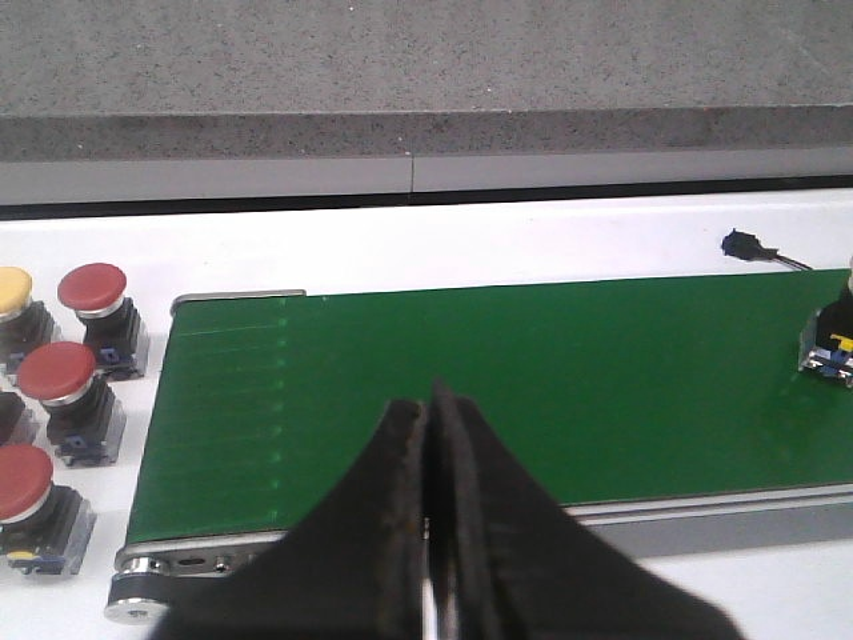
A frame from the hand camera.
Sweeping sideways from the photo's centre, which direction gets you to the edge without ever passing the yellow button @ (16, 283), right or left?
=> right
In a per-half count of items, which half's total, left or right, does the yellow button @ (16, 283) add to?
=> left
